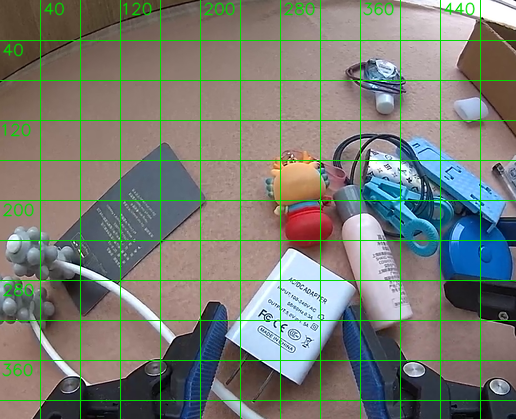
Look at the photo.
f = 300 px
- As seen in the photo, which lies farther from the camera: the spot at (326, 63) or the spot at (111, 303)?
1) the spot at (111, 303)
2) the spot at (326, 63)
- 2)
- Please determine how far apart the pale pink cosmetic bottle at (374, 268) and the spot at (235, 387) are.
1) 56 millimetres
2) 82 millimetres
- 2)
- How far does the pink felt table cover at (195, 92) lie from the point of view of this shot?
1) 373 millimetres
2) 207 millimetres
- 2)
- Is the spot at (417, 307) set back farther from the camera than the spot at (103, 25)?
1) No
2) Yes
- 1)
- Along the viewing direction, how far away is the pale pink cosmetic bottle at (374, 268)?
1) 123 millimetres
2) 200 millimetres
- 1)
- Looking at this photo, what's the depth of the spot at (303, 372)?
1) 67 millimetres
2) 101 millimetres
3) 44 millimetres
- 2)
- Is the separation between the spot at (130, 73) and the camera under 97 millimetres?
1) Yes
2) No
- 2)
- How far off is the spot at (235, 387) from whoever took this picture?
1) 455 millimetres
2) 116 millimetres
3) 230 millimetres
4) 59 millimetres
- 2)
